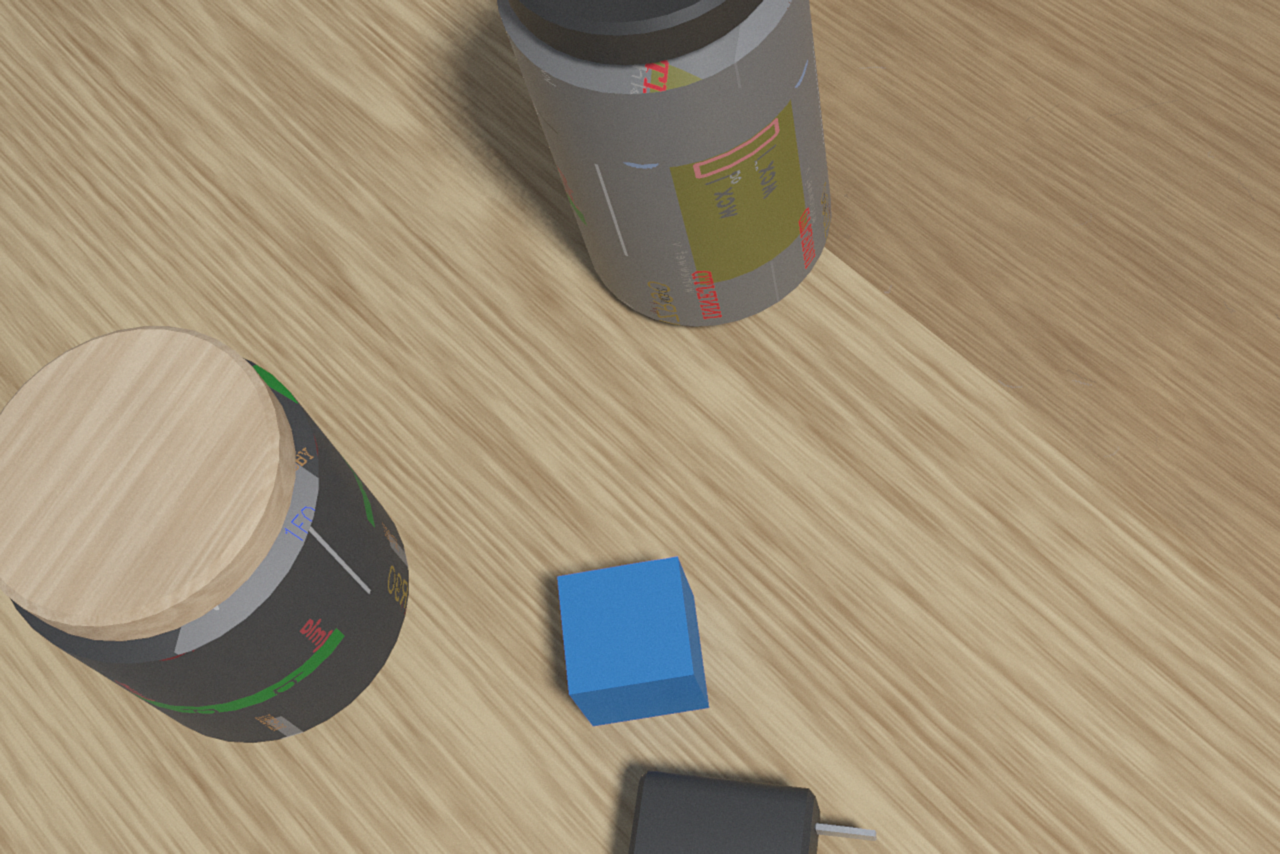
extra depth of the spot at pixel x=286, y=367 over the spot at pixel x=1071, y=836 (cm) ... 10
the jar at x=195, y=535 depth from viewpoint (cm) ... 38
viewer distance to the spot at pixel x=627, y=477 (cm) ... 48
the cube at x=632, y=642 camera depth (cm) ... 43
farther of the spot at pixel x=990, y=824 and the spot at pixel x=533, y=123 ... spot at pixel x=533, y=123
